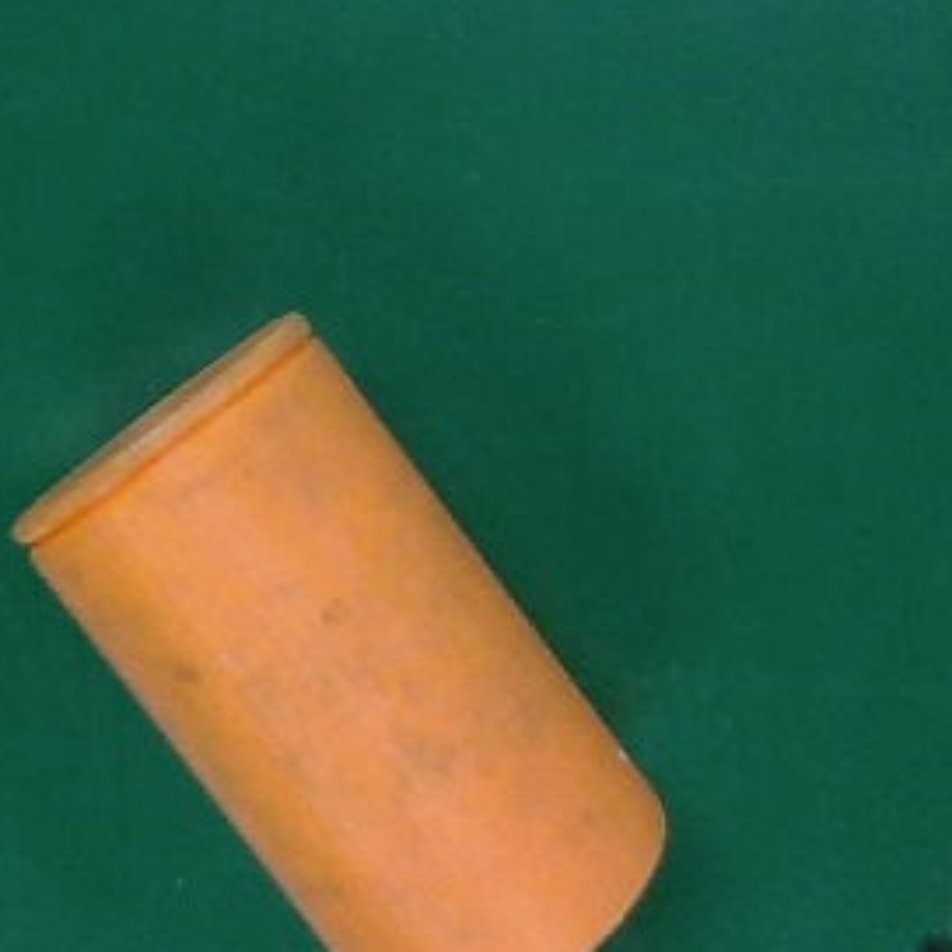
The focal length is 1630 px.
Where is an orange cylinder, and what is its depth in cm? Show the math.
Location: (355, 684)
Opposite edges: (214, 801), (502, 585)
Size in pixels = sqrt((502 - 214)^2 + (801 - 585)^2) = 360 px
True size: about 4.5 cm
Distance from the camera = focal length * true size / size in pixels = 1630 * 4.5 / 360 = 20.4 cm
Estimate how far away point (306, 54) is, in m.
0.22
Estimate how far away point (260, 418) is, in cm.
18.7
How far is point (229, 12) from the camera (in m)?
0.22
